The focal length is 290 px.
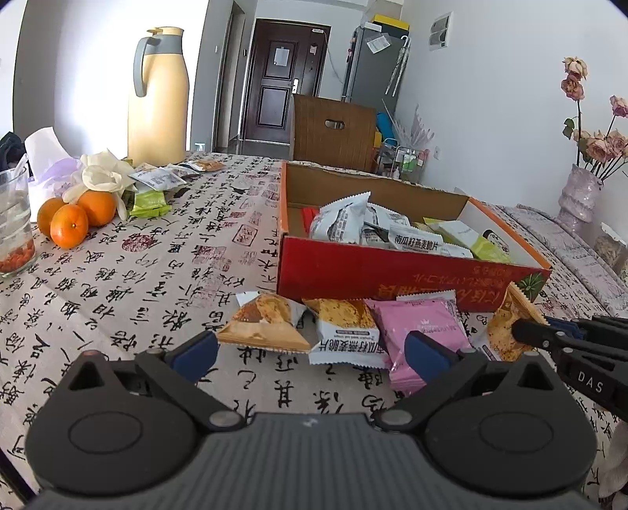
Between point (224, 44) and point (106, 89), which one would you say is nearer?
point (106, 89)

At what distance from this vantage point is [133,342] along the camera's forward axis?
0.189 m

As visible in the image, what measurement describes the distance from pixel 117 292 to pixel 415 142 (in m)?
2.502

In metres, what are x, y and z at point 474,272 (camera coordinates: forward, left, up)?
(0.253, -0.157, -0.011)

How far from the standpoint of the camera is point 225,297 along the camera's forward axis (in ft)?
0.835

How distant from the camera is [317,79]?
4020 mm

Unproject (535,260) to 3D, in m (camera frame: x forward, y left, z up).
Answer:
(0.300, -0.291, 0.001)

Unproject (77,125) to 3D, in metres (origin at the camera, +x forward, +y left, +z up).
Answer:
(2.160, 2.552, 1.477)

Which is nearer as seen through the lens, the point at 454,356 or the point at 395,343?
the point at 454,356

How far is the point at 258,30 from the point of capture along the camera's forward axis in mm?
3505

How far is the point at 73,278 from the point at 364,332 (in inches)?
11.18

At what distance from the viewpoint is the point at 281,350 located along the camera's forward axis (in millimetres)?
190

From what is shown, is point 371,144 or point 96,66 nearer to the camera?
point 371,144

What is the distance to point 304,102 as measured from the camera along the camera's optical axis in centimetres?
108.5

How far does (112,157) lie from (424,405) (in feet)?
1.577

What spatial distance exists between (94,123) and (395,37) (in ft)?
10.785

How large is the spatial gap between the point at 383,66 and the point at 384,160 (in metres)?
1.215

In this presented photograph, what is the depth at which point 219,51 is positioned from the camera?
8.303 feet

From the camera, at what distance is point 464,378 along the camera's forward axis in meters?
0.073

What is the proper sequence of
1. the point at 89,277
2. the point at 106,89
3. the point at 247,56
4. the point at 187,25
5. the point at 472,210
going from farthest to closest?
1. the point at 247,56
2. the point at 106,89
3. the point at 187,25
4. the point at 472,210
5. the point at 89,277

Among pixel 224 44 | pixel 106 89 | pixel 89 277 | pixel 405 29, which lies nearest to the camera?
pixel 89 277

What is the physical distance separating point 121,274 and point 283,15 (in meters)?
4.957

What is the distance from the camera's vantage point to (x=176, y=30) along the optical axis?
1.360 feet
